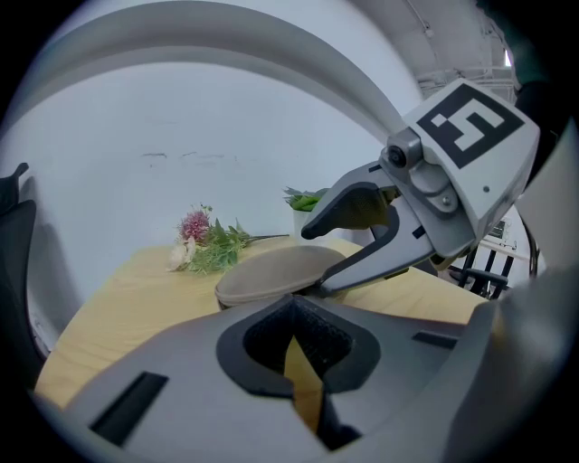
### Where along the depth axis is pixel <195, 159>, counting from the camera? Measure in inches.
That's 12.1 inches.

### How distant is pixel <179, 171> from pixel <351, 109>? Measure in inches.
~32.2 inches

### Check which of pixel <351, 110> and pixel <185, 148> is farther from the camera.
pixel <351, 110>

